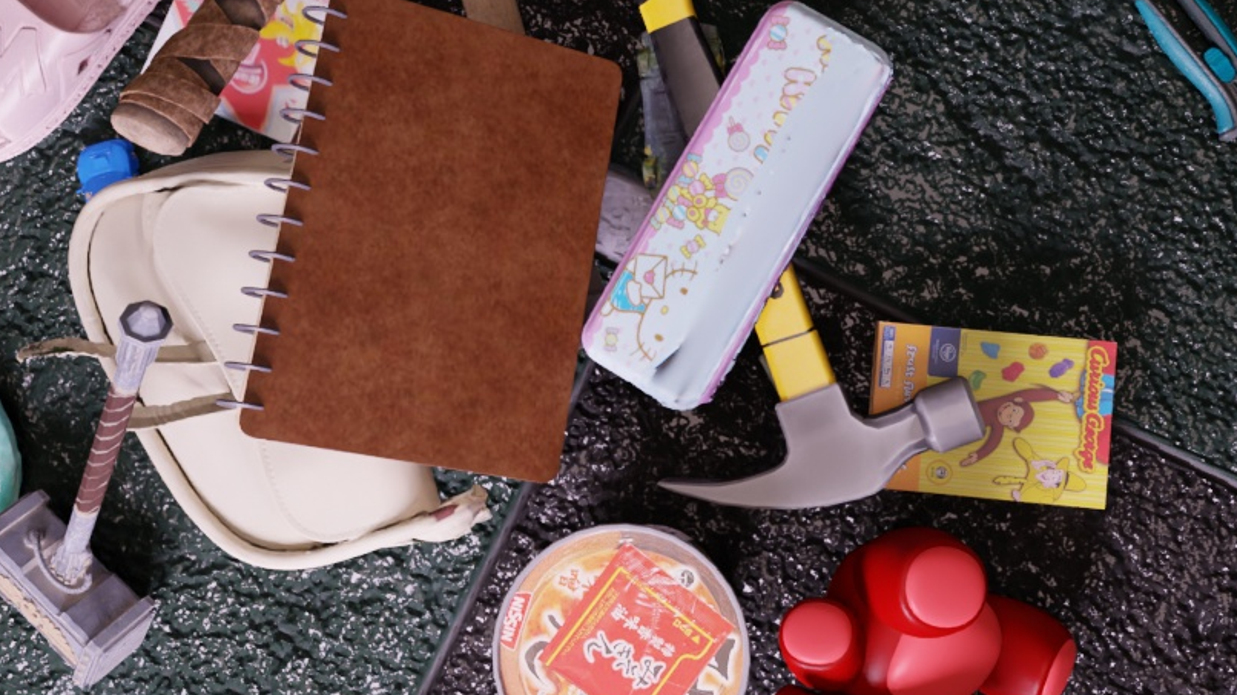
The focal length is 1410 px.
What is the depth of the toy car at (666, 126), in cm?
79.1
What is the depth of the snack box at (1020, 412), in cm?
76.9
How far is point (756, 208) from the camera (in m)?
0.707
